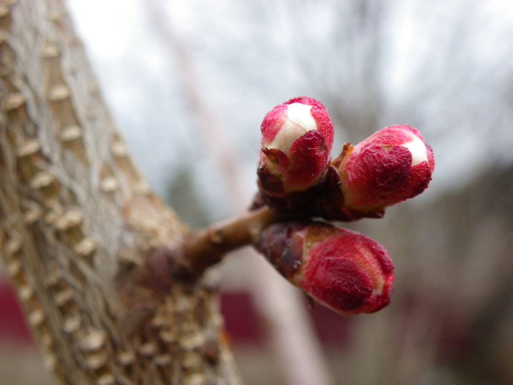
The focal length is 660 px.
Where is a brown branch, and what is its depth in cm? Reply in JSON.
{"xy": [219, 242], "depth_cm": 5.5}
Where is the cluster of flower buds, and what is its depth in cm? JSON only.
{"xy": [335, 198], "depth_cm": 4.6}
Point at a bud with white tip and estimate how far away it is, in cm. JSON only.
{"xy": [293, 150], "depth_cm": 4.2}
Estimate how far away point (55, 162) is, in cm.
6.2
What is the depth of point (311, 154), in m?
0.042
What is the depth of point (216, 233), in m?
0.055
